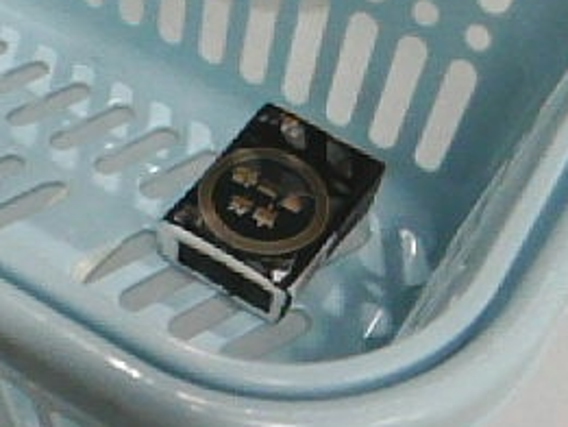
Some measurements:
Would the tissue make it through a 100 millimeters-wide passage? Answer in JSON.
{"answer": true}
